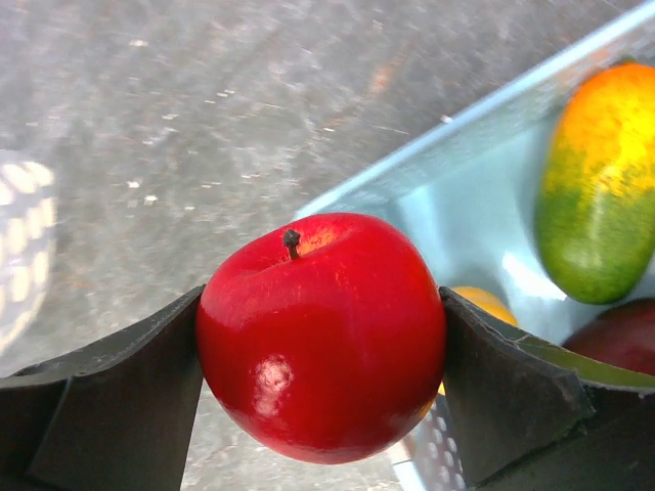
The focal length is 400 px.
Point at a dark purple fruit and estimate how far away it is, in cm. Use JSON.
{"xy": [619, 338], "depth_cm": 19.4}
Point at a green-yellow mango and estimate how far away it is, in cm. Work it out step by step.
Position in the image: (600, 194)
Edge pixels: (594, 76), (594, 303)
Apparent size = 303 - 76 = 227 px
Actual size: about 11.5 cm
Distance from the camera = focal length * actual size / apparent size = 400 * 11.5 / 227 = 20.3 cm
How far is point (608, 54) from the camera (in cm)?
17.5
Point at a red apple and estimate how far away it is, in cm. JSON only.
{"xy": [322, 332], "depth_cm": 9.7}
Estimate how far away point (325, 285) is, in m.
0.101
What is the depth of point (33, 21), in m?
0.412
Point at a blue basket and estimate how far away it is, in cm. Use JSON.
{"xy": [461, 199], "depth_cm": 26.4}
